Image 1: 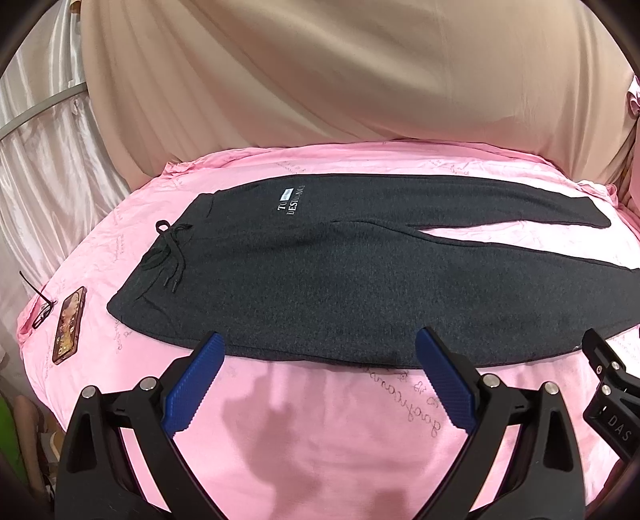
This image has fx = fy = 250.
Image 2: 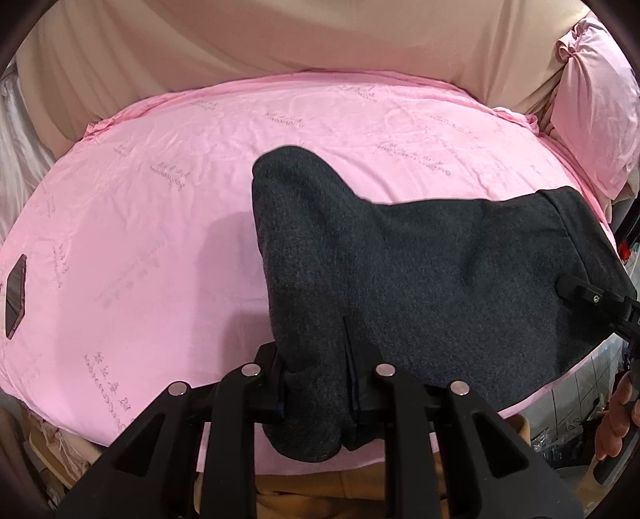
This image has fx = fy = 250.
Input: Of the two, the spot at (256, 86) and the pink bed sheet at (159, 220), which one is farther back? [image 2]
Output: the spot at (256, 86)
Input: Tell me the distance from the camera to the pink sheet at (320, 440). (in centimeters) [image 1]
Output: 17.2 centimetres
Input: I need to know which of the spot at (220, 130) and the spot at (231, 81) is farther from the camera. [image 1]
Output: the spot at (220, 130)
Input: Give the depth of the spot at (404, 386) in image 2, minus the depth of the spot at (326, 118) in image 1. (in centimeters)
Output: -44.9 centimetres
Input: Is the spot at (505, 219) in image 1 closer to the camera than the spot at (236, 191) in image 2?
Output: no
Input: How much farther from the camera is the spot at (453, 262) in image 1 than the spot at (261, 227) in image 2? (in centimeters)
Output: 14.3 centimetres
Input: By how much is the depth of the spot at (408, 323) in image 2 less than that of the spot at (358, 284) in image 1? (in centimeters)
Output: 14.2 centimetres
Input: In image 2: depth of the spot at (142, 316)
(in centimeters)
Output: 16.9 centimetres
